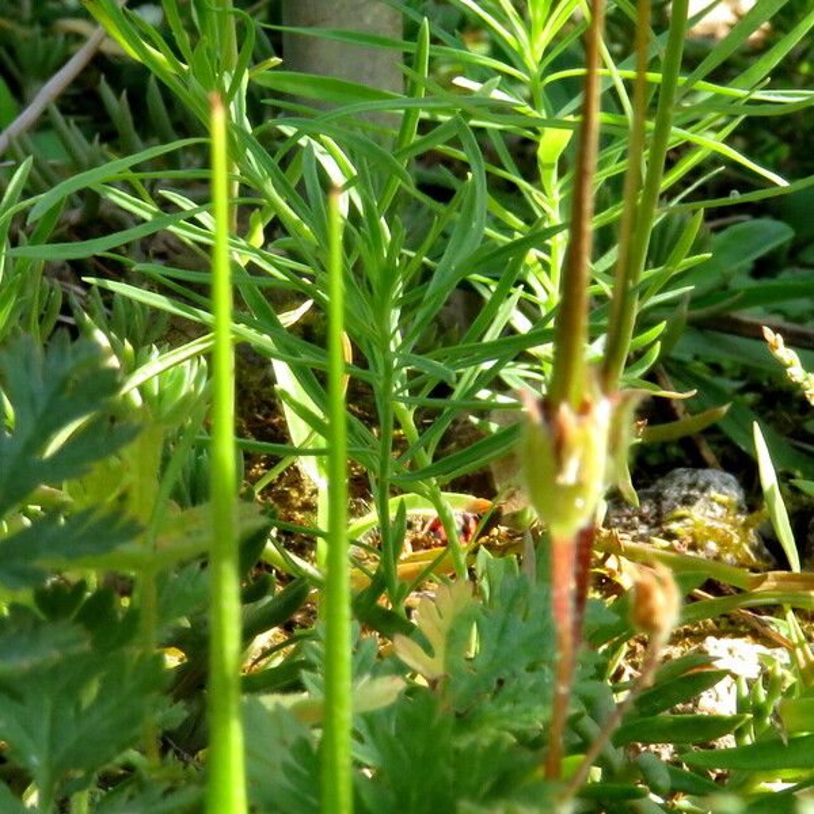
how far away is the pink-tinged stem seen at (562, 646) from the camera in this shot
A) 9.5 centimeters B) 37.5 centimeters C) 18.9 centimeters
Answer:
C
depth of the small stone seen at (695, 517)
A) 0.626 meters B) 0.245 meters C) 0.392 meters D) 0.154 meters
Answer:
C
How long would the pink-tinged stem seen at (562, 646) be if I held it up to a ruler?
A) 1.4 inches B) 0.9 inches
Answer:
B
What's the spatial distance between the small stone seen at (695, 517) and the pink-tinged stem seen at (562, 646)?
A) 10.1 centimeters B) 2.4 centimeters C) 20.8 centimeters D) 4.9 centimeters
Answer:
C
